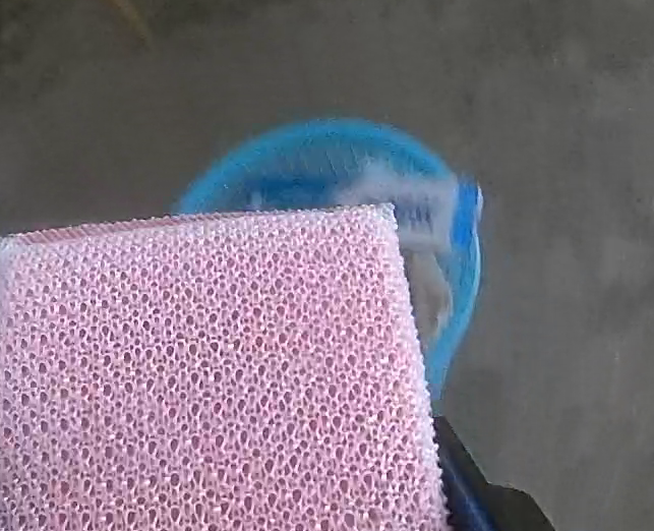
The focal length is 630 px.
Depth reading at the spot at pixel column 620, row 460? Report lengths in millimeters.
~510 mm
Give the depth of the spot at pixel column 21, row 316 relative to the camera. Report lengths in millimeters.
~104 mm
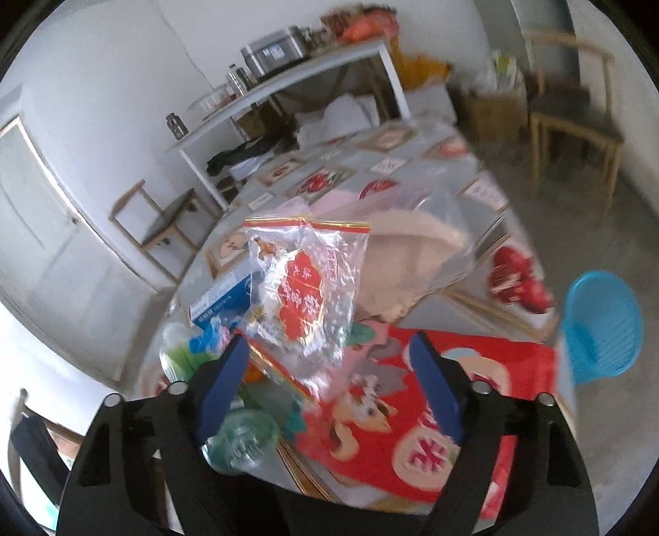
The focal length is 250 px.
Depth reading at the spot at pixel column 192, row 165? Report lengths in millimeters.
~1183 mm
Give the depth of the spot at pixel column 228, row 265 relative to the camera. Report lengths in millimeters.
~431 mm
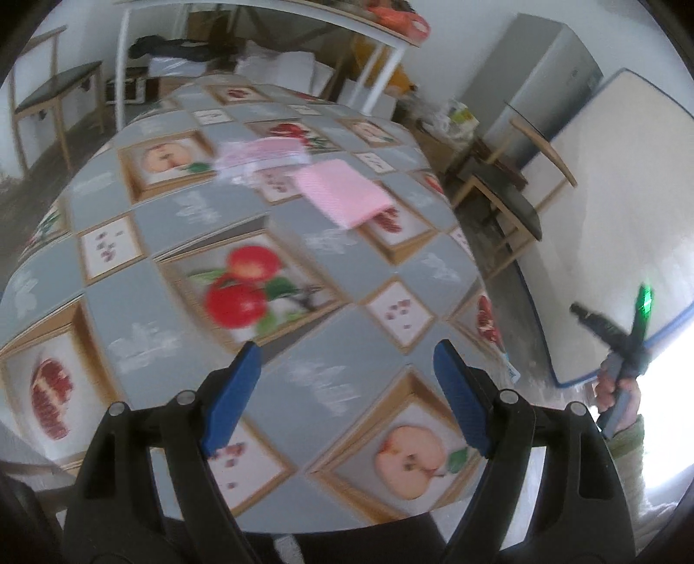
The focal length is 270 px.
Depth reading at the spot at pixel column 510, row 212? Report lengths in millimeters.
~902 mm
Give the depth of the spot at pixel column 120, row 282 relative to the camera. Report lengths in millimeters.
~159 mm
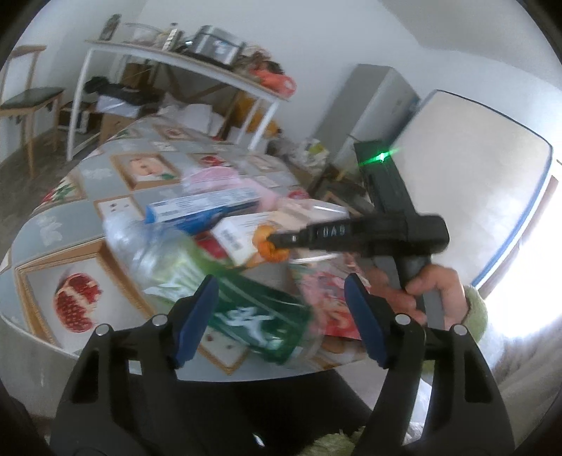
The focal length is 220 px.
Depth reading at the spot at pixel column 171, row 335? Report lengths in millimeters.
~66 mm
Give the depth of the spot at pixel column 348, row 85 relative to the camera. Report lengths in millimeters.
~2023 mm
